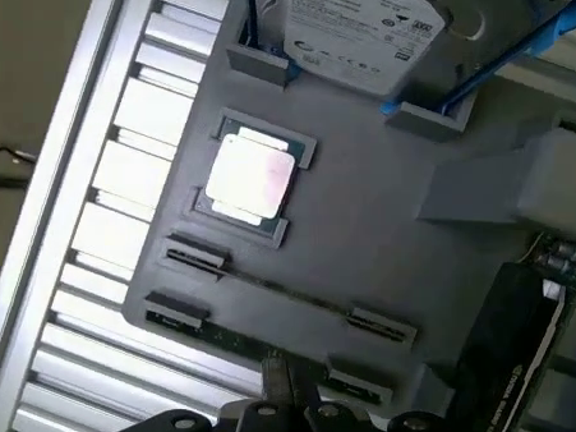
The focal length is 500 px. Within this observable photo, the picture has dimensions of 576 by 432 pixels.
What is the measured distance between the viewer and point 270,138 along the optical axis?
0.917ft

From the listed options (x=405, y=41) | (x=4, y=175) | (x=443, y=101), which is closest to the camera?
(x=405, y=41)

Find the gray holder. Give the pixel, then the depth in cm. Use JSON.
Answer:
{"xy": [376, 212], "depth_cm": 29.2}

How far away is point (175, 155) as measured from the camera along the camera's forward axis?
0.29 metres

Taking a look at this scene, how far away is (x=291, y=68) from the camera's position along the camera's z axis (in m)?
0.28

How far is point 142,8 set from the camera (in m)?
0.30

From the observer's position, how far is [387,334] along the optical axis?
277 mm

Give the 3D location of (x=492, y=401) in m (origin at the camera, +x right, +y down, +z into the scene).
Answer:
(0.090, 0.082, 0.225)

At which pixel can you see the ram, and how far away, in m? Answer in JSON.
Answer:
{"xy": [230, 338], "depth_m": 0.279}

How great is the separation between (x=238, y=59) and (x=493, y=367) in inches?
7.69

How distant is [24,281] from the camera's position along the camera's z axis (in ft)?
0.98

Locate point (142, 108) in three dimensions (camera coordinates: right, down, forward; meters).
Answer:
(-0.087, -0.064, 0.296)

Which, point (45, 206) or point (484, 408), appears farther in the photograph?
point (45, 206)

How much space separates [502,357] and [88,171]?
243mm

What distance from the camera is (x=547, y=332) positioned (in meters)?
0.22

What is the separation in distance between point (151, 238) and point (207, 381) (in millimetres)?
93

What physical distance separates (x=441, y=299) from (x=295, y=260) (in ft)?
0.28

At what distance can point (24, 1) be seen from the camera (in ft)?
3.65

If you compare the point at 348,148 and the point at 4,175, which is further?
the point at 4,175
